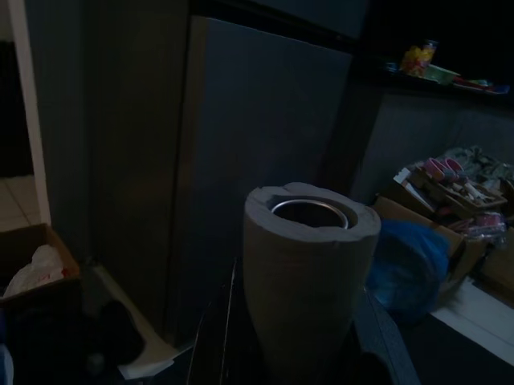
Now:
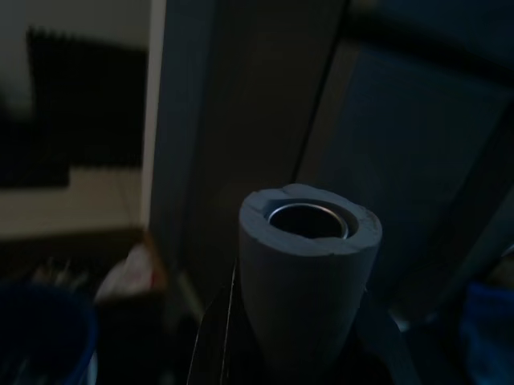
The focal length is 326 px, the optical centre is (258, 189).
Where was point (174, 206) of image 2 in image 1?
[76, 199]
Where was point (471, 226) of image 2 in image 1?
[346, 172]
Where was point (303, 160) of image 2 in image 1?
[182, 122]
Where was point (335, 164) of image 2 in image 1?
[208, 122]
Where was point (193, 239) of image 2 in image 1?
[102, 228]
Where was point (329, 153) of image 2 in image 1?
[201, 112]
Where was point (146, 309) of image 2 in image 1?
[62, 301]
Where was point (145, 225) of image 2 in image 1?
[47, 223]
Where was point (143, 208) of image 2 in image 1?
[42, 207]
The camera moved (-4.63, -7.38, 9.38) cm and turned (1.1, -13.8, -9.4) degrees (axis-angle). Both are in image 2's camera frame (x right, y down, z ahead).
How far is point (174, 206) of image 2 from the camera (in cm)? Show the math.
Same point in image 1: (76, 199)
Lens distortion: small
Corrected for the turn = (76, 199) rotated by (-1.1, 13.8, 9.4) degrees = (168, 183)
Shift in y = 183 - 206 = -23 px
Pixels from centre = 183 - 189 = -6 px
Depth = (focal length · move down - pixels from centre · move ahead) / shift = (326 · (-7.38) - (-6) · 9.38) / (-23) = (-2405.88 - (-56.28)) / (-23) = -2349.6 / (-23) = 102.2 cm
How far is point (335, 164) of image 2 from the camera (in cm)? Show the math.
Same point in image 1: (208, 122)
Lens distortion: small
Corrected for the turn = (208, 122) rotated by (-1.1, 13.8, 9.4) degrees = (298, 128)
Shift in x = 298 - 335 = -37 px
Pixels from centre = 298 - 258 = 40 px
Depth = (focal length · move right - pixels from centre · move ahead) / shift = (326 · (-4.63) - 40 · 9.38) / (-37) = (-1509.38 - 375.2) / (-37) = -1884.58 / (-37) = 50.9 cm
